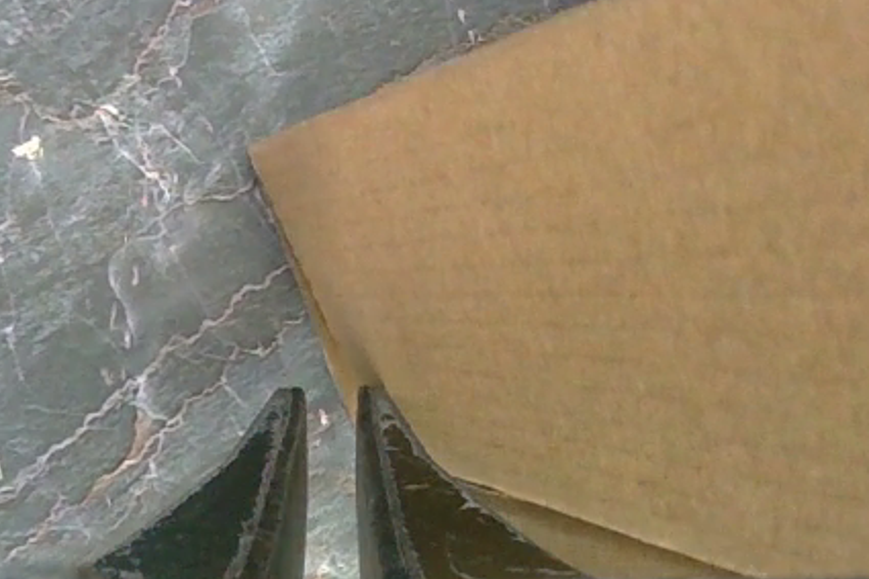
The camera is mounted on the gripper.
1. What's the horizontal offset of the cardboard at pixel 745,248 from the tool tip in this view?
right by 41 millimeters
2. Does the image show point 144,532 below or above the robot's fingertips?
below
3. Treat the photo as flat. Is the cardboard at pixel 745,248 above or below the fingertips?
above
